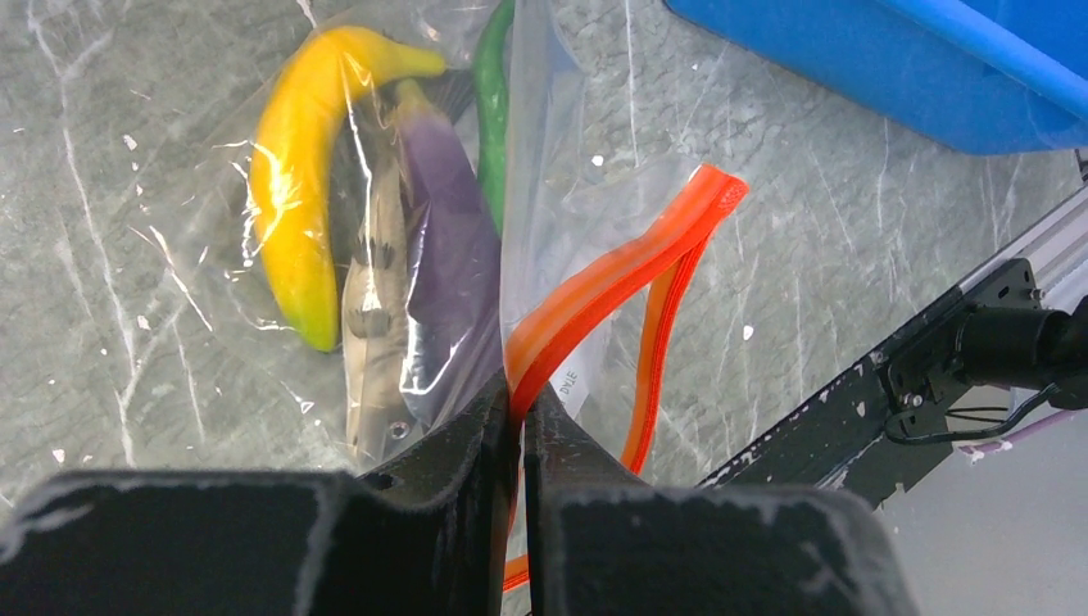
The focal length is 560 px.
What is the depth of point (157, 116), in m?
0.25
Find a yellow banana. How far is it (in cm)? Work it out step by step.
Pixel: (349, 58)
Opposite edges: (273, 294), (376, 34)
Size in the image = √((376 − 273)² + (294 − 34)²) = 280 px
True size ≈ 13.5 cm
Depth = focal length × true size ÷ size in the image = 560 × 13.5 ÷ 280 = 27.0 cm
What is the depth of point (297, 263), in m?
0.25
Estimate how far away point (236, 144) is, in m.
0.27
